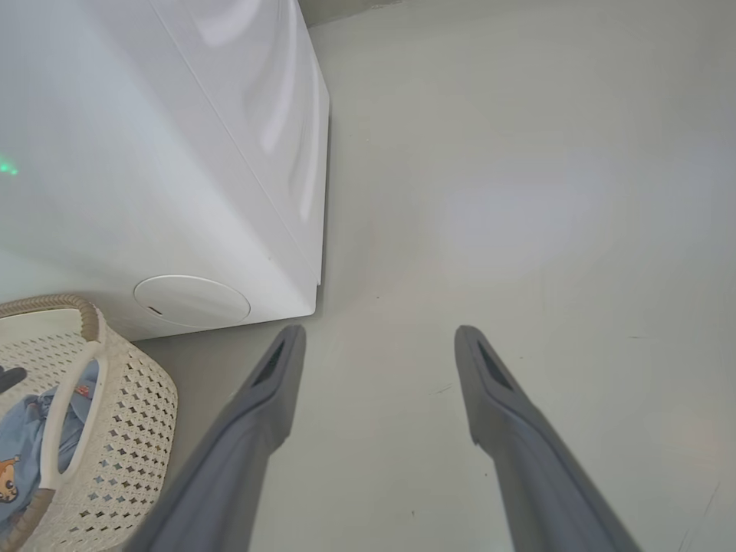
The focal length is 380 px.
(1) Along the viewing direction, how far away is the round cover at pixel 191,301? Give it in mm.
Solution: 368 mm
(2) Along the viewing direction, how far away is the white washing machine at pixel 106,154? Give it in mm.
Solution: 218 mm
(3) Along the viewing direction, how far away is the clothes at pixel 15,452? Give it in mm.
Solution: 325 mm
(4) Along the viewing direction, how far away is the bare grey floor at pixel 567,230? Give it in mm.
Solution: 408 mm
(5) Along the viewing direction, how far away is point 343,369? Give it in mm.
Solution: 384 mm
